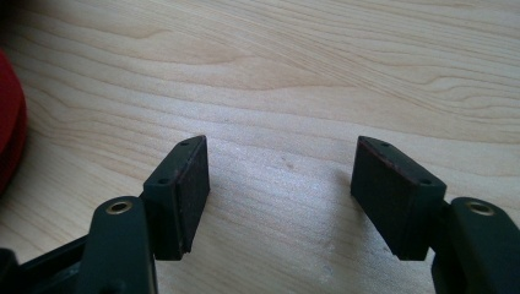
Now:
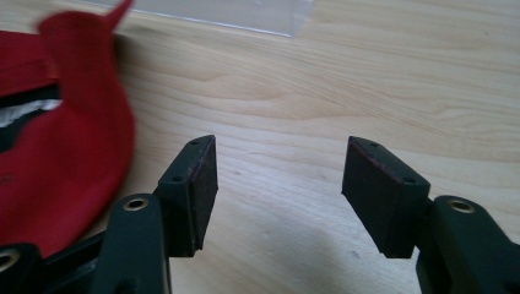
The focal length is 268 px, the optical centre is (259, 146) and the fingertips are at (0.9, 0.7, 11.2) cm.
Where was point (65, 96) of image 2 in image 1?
out of view
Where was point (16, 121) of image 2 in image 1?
out of view
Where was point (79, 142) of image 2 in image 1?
out of view
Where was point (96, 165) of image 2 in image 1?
out of view
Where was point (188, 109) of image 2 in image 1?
[113, 76]
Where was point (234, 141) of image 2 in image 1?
[175, 119]
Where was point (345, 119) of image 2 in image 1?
[318, 90]
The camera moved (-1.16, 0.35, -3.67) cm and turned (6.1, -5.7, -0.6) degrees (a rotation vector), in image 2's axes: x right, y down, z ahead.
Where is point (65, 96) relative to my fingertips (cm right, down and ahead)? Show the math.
Match in image 1: out of view, so can't triangulate
Estimated depth ~ 17.3 cm
Right of the camera ~ -12.7 cm
Down from the camera ~ -3.3 cm
Offset = (right, down, depth) - fingertips = (-12.7, -3.3, 17.3) - (0.9, 0.7, 11.2) = (-13.6, -4.0, 6.1) cm
Is that point where the fingertips would close? no
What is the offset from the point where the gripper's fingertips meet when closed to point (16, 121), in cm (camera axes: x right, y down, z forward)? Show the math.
Match in image 1: out of view, so can't triangulate
Estimated depth ~ 17.8 cm
Right of the camera ~ -16.3 cm
Down from the camera ~ -1.7 cm
Offset = (right, down, depth) - fingertips = (-16.3, -1.7, 17.8) - (0.9, 0.7, 11.2) = (-17.2, -2.4, 6.6) cm
Is that point where the fingertips would close? no
